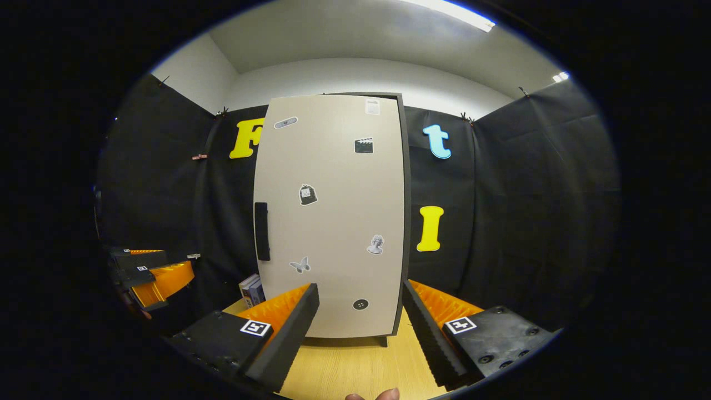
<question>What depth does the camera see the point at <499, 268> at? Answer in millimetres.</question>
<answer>Seen from the camera, the point at <499, 268> lies at a depth of 667 mm.</answer>
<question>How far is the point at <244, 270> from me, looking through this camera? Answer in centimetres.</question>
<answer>The point at <244, 270> lies at roughly 87.7 cm from the camera.</answer>
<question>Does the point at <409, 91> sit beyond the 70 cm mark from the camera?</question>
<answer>Yes.</answer>
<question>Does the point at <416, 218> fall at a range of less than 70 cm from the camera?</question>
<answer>No.</answer>
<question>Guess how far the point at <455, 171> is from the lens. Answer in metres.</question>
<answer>The depth of the point at <455, 171> is 0.944 m.</answer>
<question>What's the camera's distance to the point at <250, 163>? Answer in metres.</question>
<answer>From the lens, the point at <250, 163> is about 0.954 m away.</answer>
